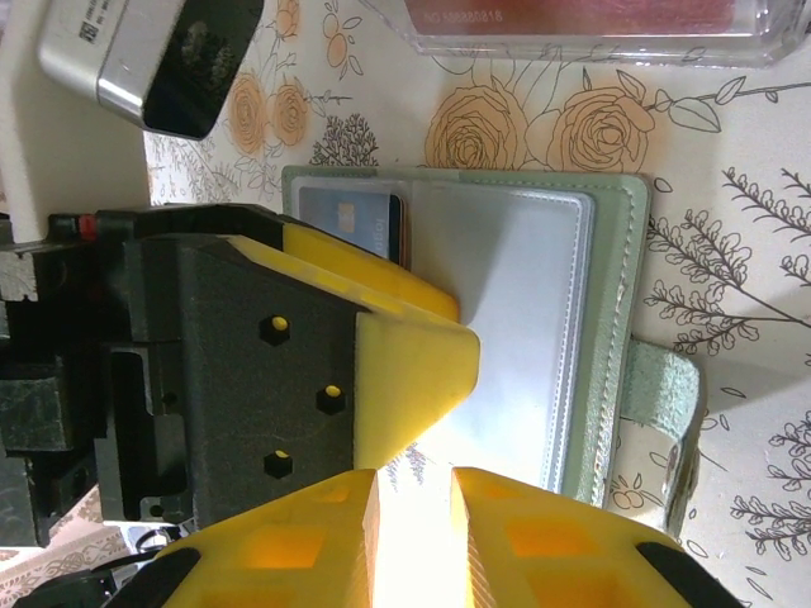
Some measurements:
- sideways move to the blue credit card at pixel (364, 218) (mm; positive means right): -17
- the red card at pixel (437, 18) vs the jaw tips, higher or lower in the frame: higher
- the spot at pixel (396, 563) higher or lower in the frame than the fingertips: lower
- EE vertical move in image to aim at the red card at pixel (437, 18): up
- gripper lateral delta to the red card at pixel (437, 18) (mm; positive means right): 7
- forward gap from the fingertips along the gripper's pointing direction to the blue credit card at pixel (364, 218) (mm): 111
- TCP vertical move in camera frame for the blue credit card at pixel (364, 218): up
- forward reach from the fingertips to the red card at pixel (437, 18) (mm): 88
